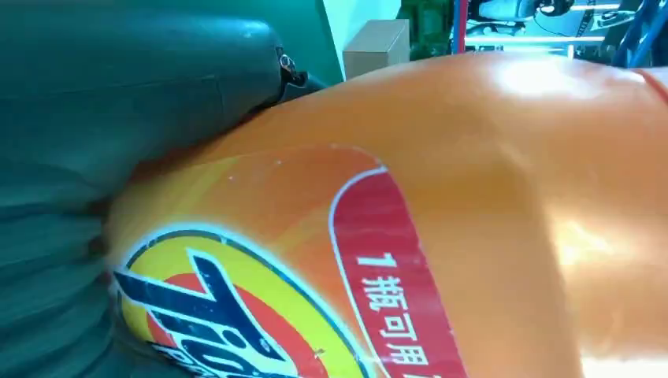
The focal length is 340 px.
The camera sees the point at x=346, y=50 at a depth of 0.87 m.
